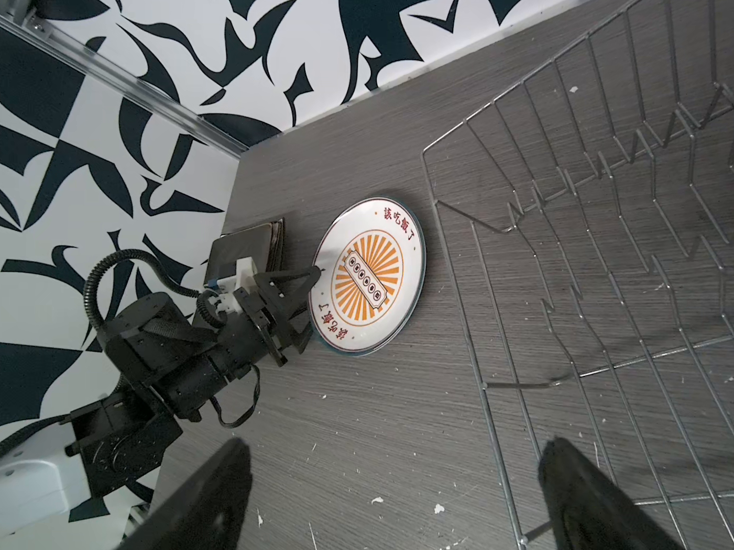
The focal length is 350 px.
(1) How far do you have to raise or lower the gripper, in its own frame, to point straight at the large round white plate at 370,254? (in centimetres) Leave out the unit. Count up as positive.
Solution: -12.9
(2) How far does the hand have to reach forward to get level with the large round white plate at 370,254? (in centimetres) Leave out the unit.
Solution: 36.9
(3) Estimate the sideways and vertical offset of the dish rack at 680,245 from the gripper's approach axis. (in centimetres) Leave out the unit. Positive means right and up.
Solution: 22.4, -3.0
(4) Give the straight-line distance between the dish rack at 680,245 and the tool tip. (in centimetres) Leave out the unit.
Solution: 29.2
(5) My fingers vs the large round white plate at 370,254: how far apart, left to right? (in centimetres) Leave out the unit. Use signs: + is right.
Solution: -3.4
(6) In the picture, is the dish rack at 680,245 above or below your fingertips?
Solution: above
